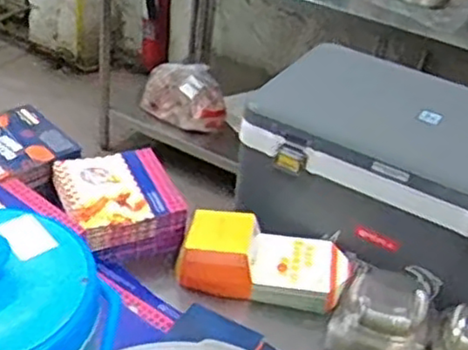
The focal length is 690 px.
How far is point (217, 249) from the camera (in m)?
0.98
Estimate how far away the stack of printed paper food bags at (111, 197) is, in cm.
108.1
